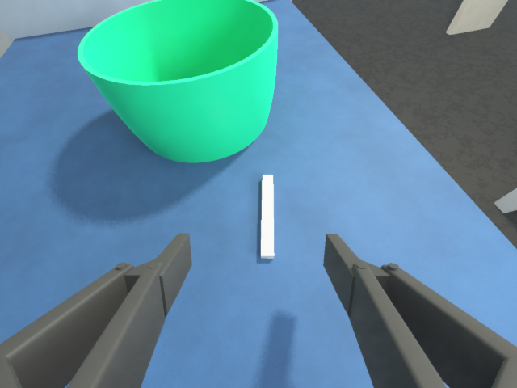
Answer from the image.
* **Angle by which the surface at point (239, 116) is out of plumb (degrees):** 5
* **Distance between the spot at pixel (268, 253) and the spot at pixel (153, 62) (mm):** 296
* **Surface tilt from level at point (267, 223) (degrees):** 0
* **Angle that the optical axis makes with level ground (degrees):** 56
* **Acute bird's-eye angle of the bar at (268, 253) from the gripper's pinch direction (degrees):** 89
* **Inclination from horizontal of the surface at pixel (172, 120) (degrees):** 87
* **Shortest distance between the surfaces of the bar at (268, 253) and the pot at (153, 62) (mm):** 47
